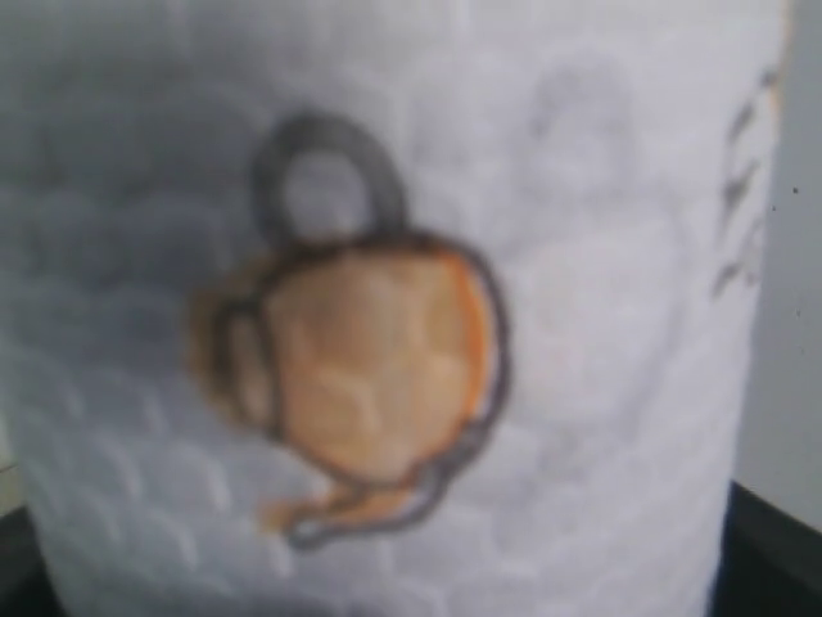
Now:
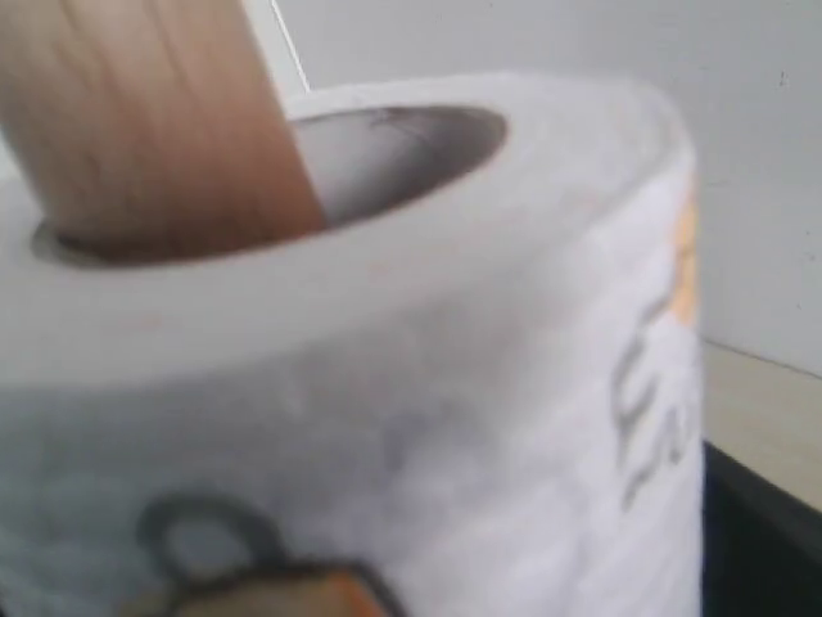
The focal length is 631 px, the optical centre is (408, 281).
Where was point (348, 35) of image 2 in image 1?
hidden
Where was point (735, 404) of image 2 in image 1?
out of view
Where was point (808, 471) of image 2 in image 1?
out of view
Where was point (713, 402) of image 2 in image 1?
out of view
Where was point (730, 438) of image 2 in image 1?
out of view
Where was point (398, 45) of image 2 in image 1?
hidden
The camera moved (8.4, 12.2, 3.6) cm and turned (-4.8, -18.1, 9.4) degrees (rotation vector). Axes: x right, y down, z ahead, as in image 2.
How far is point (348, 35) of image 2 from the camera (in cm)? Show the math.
Match in image 1: hidden, so can't triangulate
Depth ≈ 58.1 cm
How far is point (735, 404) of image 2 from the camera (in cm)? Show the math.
Match in image 1: out of view, so can't triangulate
Depth ≈ 37.9 cm
